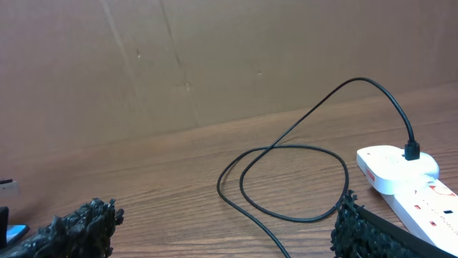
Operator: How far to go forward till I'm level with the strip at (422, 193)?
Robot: The strip at (422, 193) is 14.0 cm ahead.
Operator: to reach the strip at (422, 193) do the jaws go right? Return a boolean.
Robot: true
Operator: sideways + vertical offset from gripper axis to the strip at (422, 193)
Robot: Go 22.4 cm right and 10.8 cm down.
